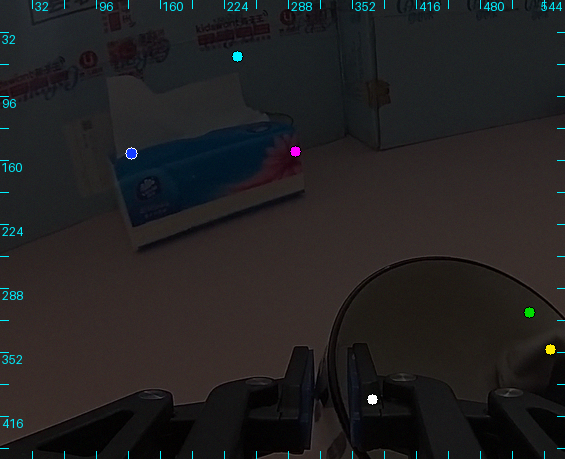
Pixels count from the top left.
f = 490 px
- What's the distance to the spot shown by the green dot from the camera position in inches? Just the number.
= 7.1
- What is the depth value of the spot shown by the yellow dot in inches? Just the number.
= 6.1
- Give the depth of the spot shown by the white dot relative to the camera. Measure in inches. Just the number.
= 4.3
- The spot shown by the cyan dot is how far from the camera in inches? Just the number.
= 17.9
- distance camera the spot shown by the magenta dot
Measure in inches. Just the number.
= 15.8
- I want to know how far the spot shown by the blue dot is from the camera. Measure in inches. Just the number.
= 15.2
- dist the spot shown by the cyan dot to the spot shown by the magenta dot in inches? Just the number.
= 5.1
